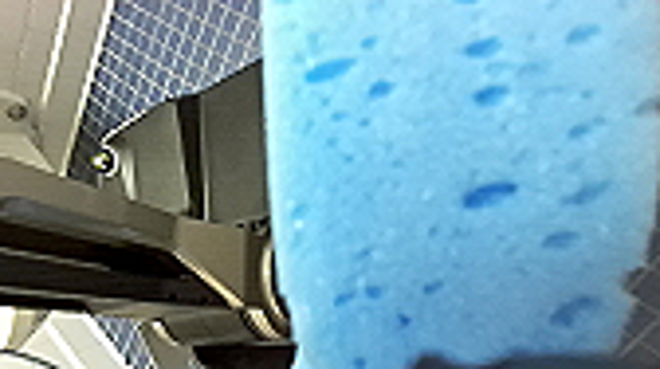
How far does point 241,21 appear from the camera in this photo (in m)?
0.79

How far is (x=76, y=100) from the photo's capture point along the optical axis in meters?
1.09

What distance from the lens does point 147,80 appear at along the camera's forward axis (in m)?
0.95

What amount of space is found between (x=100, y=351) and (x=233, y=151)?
88.2cm

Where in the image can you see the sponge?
(461, 178)

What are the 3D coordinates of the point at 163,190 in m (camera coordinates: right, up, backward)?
(-0.248, -0.004, -0.538)

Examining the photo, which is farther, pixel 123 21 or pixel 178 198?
pixel 123 21

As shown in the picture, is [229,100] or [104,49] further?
[104,49]

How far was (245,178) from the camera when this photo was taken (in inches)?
19.75

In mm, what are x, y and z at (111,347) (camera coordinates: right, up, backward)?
(-626, -480, -1023)

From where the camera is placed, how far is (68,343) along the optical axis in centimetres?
96.0

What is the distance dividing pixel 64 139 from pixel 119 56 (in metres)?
0.36

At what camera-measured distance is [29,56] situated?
94.0cm

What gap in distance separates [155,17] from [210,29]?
0.20 m

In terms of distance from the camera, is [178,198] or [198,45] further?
[198,45]

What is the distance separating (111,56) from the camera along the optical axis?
100.7 cm

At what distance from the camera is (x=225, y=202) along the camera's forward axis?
51.9cm

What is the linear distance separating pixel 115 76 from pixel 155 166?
2.093 ft
